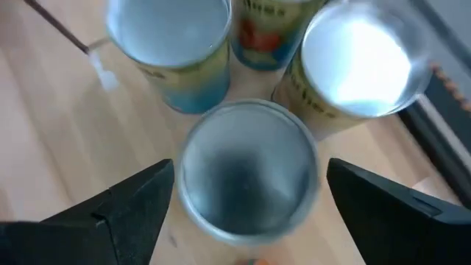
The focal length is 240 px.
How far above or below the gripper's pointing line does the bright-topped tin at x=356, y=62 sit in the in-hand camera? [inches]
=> 1.8 in up
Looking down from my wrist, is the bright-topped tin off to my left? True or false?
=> false
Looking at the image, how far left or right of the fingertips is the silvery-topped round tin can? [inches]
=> 0.2 in to the left
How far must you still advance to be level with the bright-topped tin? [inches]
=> about 1.2 in
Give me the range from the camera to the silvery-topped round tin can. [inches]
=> about 4.5 in
